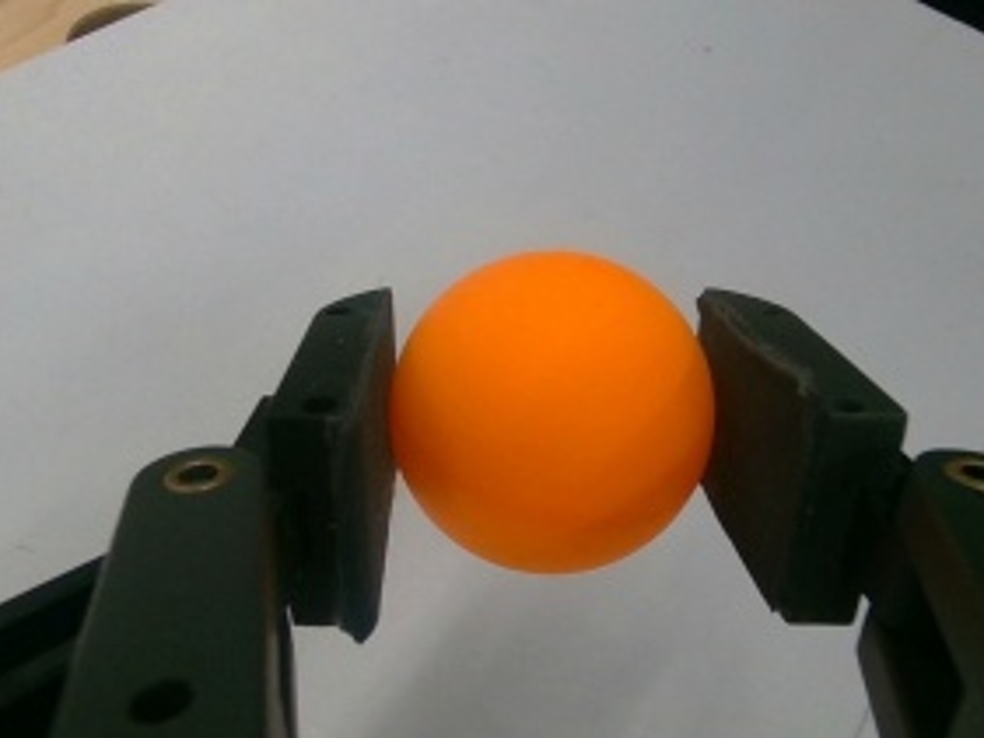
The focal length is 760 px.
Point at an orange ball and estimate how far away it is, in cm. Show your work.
Position in the image: (551, 403)
Edges: (551, 253), (551, 571)
Size in pixels = 571 − 253 = 318 px
Physical size ≈ 4.4 cm
Depth = focal length × physical size ÷ size in pixels = 760 × 4.4 ÷ 318 = 10.5 cm
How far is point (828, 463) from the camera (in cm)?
8.2
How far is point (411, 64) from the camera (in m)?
0.26
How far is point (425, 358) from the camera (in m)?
0.10
